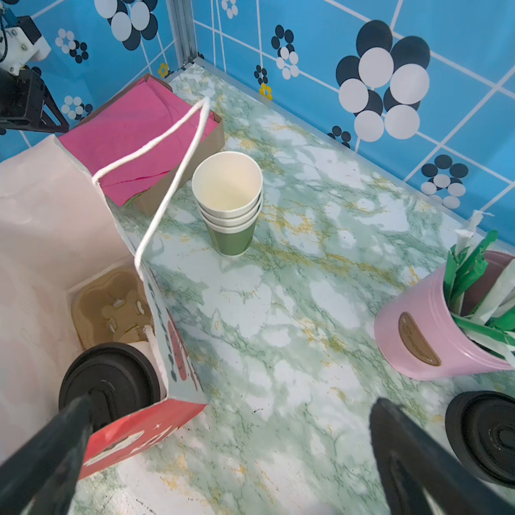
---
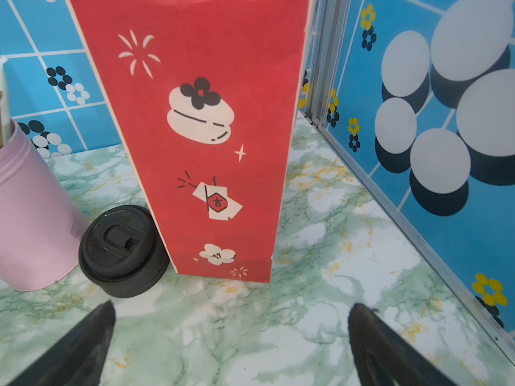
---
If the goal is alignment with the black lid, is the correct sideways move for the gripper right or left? Left.
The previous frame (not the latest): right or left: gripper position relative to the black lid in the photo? Left.
